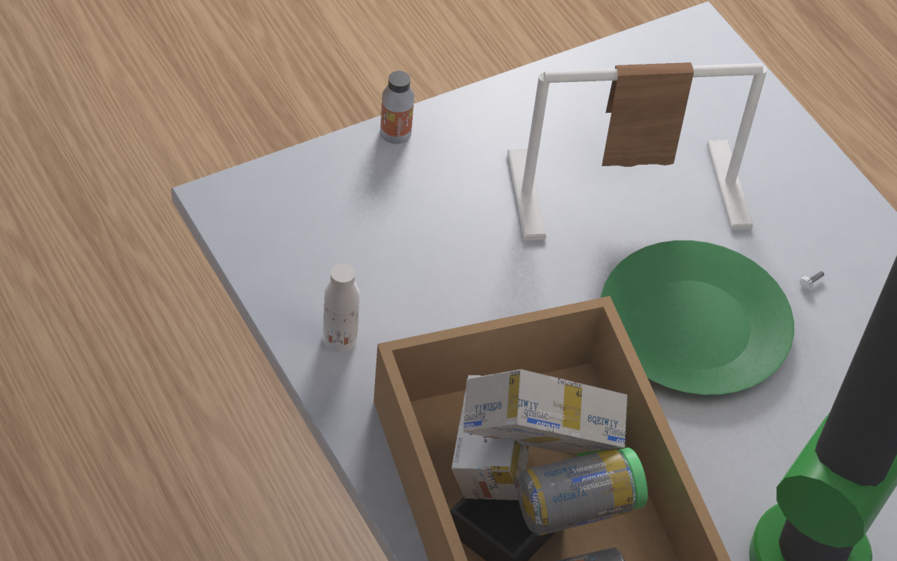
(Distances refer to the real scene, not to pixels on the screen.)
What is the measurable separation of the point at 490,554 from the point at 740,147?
0.704 meters

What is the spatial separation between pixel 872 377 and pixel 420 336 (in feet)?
1.935

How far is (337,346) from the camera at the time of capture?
7.879 ft

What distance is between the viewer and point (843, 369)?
8.043 feet

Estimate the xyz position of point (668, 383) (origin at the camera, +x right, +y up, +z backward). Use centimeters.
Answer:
(27.8, -13.1, -238.9)

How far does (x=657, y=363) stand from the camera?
2.424 metres

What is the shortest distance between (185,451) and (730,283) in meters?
1.045

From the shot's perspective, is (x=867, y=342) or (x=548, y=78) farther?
(x=548, y=78)

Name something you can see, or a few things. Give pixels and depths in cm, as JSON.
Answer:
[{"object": "box", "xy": [545, 412], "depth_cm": 211.1}, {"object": "plate", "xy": [701, 316], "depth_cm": 248.5}]

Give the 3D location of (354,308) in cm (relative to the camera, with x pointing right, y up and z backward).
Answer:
(-11.6, -3.4, -235.3)

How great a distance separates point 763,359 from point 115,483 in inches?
45.78

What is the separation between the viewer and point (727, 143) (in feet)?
8.779

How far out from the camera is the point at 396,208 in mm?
2571

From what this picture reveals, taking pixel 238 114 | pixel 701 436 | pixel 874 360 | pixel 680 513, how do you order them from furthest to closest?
pixel 238 114 → pixel 701 436 → pixel 680 513 → pixel 874 360

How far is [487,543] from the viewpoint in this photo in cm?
220.2

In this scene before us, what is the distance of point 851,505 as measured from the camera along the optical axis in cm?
204.6

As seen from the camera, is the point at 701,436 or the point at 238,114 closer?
the point at 701,436

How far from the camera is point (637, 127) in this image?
8.197 ft
